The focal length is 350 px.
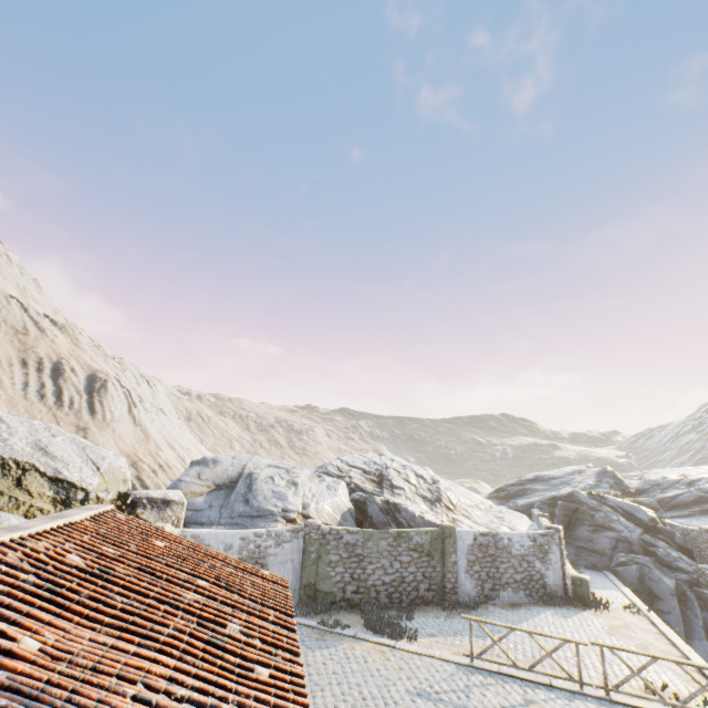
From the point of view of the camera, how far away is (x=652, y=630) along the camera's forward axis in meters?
14.1

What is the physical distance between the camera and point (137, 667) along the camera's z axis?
133 inches

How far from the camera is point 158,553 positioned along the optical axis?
20.8 ft

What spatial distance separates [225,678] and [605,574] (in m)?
26.2

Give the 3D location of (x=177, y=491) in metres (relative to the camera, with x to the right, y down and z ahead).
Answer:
(-7.57, 5.91, 15.20)

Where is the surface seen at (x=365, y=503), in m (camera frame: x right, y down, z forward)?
(0.65, 8.38, 19.80)

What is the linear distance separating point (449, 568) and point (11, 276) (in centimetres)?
7029

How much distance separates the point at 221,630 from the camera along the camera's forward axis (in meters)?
4.73

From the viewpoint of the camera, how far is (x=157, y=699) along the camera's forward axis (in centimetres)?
309

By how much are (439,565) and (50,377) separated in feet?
128

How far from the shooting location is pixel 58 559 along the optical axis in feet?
15.4

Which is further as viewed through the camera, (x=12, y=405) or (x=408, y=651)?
(x=12, y=405)

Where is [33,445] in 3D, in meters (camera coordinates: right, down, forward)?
(-11.49, 3.28, 12.70)

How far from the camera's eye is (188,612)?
15.8 ft

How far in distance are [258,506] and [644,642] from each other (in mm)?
15954

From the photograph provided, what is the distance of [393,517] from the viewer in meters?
19.0

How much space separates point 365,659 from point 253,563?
5.43m

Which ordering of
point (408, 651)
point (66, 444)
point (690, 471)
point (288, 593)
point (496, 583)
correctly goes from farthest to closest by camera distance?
1. point (690, 471)
2. point (496, 583)
3. point (66, 444)
4. point (408, 651)
5. point (288, 593)

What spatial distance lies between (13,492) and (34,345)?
3580cm

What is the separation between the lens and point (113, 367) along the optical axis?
46.1 meters

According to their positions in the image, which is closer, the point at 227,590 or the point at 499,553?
the point at 227,590

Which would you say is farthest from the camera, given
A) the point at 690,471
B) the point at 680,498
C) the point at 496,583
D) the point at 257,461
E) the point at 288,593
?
the point at 690,471
